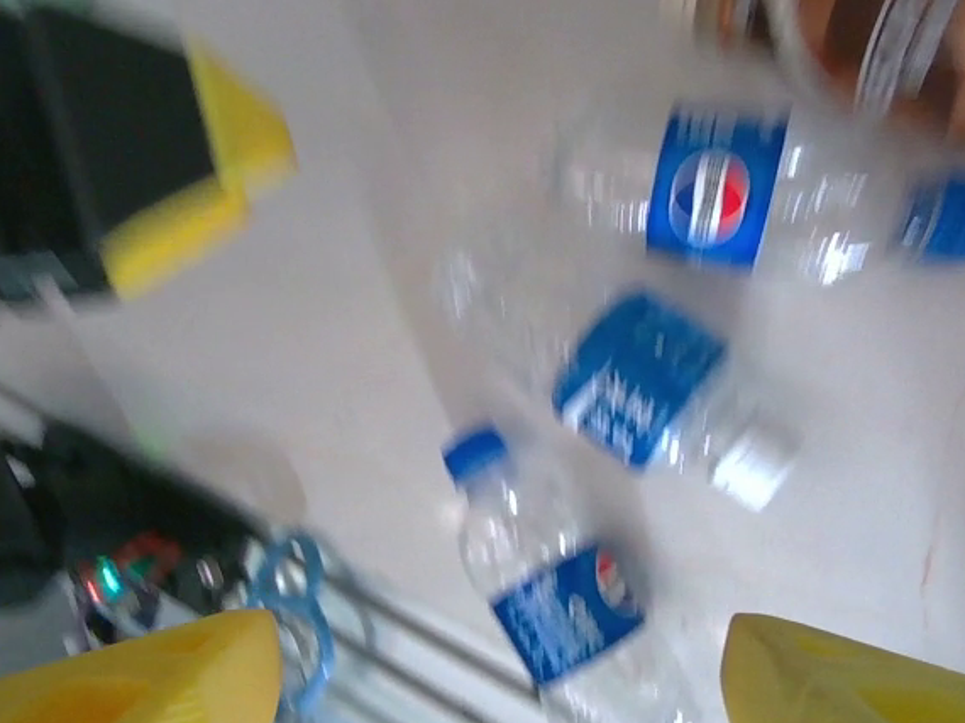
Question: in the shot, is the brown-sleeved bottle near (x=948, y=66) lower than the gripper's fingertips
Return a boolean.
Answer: False

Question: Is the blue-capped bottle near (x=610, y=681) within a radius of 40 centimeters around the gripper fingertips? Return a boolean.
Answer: True

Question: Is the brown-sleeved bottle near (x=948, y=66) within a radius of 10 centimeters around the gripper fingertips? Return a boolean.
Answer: False

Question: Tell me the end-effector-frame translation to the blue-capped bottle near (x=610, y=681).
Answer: Right by 4.9 centimeters, down by 16.8 centimeters, forward by 13.8 centimeters

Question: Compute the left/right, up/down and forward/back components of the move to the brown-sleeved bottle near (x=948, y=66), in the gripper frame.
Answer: Right by 14.0 centimeters, up by 7.4 centimeters, forward by 16.5 centimeters

